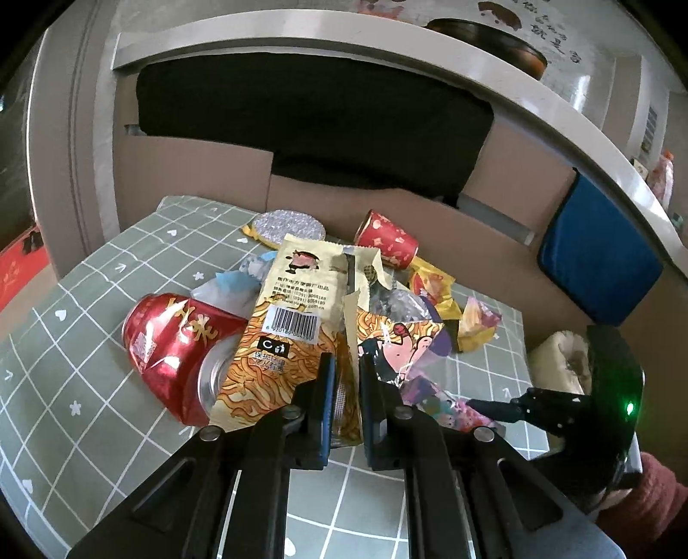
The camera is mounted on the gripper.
the torn noodle wrapper at (293, 336) ↔ the spot at pixel (223, 330) distance: 0.06 m
the red can at (172, 340) ↔ the spot at pixel (277, 416) distance: 0.11 m
the spot at pixel (459, 172) ↔ the spot at pixel (124, 356) distance: 0.43 m
the spot at pixel (535, 246) ↔ the spot at pixel (555, 343) distance: 0.16 m
the torn noodle wrapper at (293, 336) observed depth: 0.13 m
